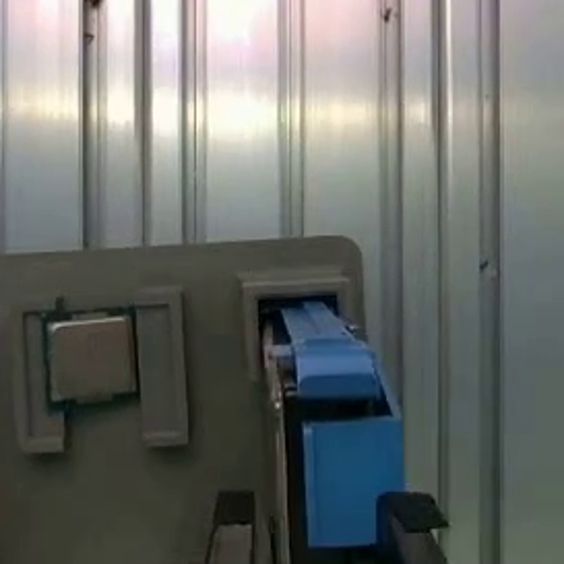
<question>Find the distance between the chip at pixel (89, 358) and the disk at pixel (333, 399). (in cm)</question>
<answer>16.1</answer>
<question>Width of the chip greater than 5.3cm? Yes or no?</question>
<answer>no</answer>
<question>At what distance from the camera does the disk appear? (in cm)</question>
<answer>17.2</answer>
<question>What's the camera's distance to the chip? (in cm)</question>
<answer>31.0</answer>
